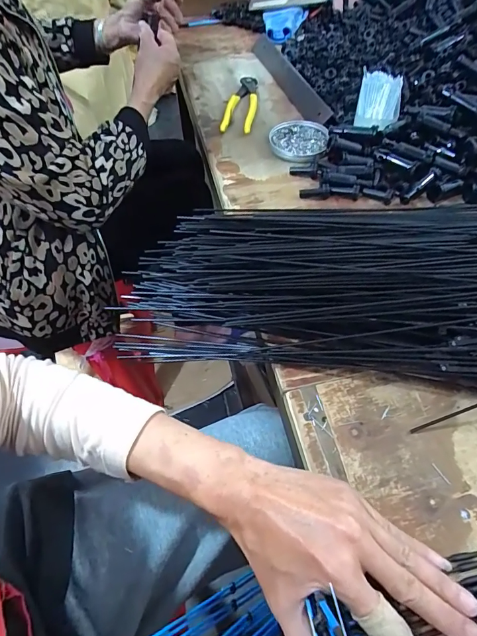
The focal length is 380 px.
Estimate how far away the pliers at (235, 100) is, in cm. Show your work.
Opposite edges: (242, 77), (224, 132)
True size across the line of sight ≈ 9.7 cm
Apparent size = √((242 - 224)² + (132 - 77)²) = 58 px
Depth = focal length · true size / apparent size = 380 · 9.7 / 58 = 63.6 cm
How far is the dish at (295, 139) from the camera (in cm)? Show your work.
Opposite edges: (268, 139), (329, 139)
True size across the line of sight ≈ 9.2 cm
Apparent size = 329 - 268 = 61 px
Depth = focal length · true size / apparent size = 380 · 9.2 / 61 = 57.3 cm
